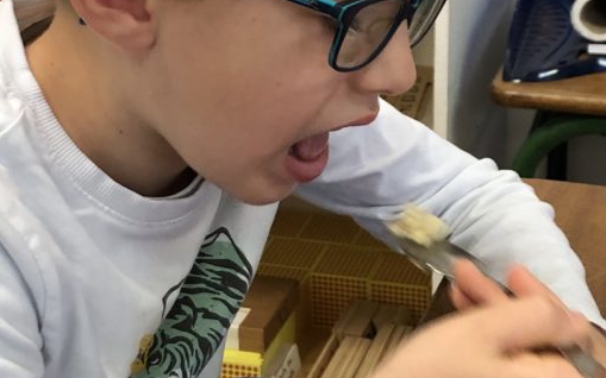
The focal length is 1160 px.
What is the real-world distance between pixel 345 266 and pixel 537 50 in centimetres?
47

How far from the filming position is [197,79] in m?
0.70

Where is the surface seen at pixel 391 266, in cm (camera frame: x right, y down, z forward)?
(14, 12, 184)

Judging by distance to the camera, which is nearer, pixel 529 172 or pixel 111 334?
pixel 111 334

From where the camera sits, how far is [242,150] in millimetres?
726

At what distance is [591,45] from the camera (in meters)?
1.60

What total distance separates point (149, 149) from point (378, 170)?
0.26 meters

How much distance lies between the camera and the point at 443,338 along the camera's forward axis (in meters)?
0.67

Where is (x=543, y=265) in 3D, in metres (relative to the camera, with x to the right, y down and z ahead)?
(0.19, 0.06, 0.89)

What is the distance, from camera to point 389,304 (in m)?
1.80

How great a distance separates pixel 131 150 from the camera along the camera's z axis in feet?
2.66

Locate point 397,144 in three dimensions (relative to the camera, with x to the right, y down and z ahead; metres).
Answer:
(0.08, -0.04, 1.02)

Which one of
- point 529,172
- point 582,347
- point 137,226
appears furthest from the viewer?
point 529,172

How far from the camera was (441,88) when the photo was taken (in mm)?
1563

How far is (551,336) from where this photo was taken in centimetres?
66

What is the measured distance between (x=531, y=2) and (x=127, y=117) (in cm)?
112

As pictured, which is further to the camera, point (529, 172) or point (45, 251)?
point (529, 172)

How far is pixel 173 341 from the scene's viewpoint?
2.78ft

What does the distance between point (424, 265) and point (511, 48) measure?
85 cm

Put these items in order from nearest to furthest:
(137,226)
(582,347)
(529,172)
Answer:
1. (582,347)
2. (137,226)
3. (529,172)

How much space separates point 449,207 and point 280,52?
387mm

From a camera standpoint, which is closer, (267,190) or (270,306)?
(267,190)

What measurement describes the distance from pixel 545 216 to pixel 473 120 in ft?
2.89
